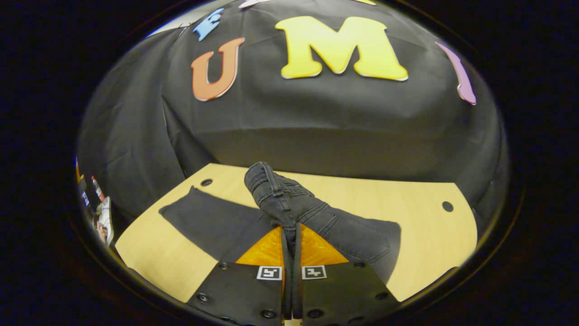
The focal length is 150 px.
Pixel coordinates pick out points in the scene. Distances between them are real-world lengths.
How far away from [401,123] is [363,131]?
0.16 meters

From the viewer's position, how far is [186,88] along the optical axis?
54.0 centimetres

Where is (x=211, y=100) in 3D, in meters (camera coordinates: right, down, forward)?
(-0.378, -0.359, 0.559)

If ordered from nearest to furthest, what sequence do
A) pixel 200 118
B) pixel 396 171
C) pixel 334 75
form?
1. pixel 334 75
2. pixel 396 171
3. pixel 200 118

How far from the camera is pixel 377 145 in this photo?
0.46 m

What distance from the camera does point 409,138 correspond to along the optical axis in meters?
0.40

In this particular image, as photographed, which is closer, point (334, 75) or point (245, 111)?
point (334, 75)

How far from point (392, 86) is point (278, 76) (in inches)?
15.83

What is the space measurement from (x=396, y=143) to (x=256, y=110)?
0.55 meters

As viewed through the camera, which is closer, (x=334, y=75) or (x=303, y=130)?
(x=334, y=75)

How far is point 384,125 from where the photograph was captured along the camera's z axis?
41.4 cm

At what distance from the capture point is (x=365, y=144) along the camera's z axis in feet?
1.56

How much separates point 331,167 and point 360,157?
12.5cm

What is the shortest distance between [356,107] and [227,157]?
0.64 m

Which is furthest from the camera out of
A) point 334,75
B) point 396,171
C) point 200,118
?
point 200,118

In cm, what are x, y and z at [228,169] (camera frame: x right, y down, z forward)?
(-28.2, 1.5, 62.2)

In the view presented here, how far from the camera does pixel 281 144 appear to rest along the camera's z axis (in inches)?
22.34

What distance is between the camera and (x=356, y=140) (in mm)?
477

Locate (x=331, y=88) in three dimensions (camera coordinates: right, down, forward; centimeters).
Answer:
(13.5, -28.9, 39.8)

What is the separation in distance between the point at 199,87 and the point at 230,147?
42.0 cm

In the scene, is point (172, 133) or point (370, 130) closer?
point (370, 130)

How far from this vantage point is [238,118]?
0.56 meters

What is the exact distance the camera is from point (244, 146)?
62.5cm
